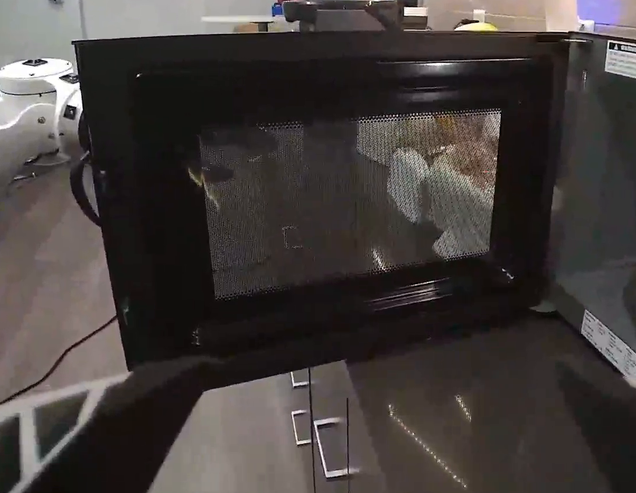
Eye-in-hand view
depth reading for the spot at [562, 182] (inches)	21.7
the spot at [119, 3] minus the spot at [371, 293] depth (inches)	162.0
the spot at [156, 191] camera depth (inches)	17.1
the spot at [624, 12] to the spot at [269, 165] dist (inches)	32.2
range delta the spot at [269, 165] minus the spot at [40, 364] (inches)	-62.0
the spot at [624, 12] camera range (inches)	36.1
